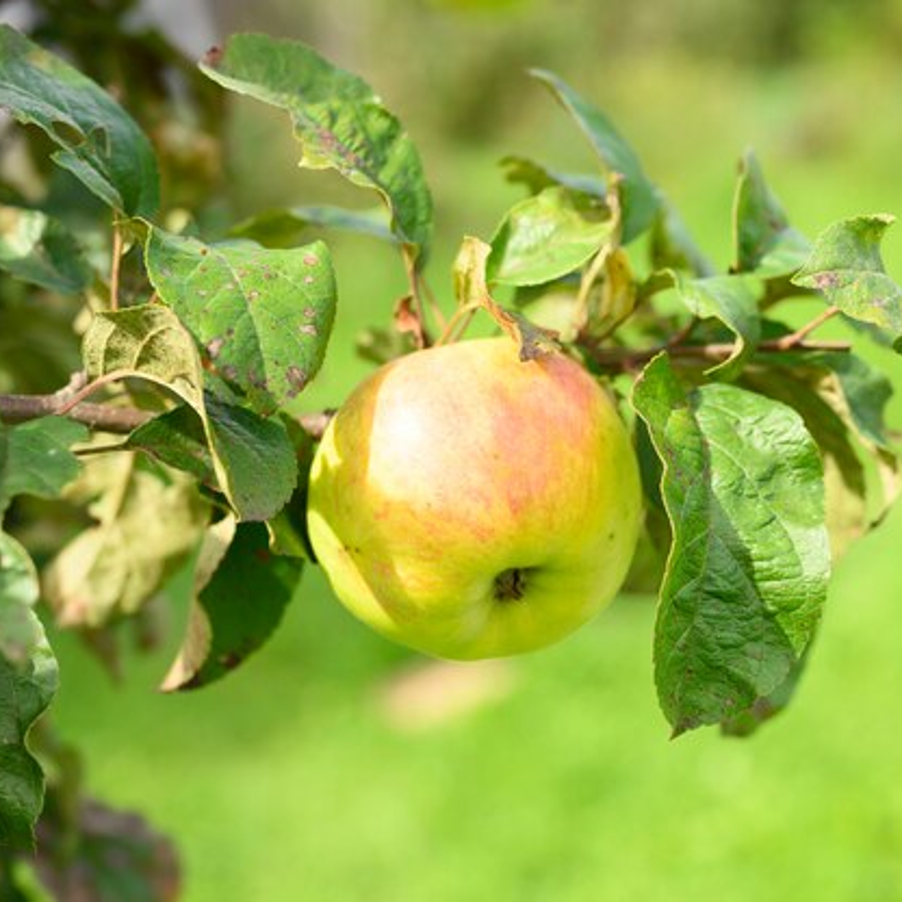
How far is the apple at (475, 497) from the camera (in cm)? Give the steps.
Edge pixels: (307, 497), (643, 499)
True span ≈ 6.8 cm
Span in the image = √((643 - 307)² + (499 - 497)²) = 336 px
Focal length ≈ 3180 px
Depth = focal length · true span / span in the image = 3180 · 6.8 / 336 = 64.4 cm
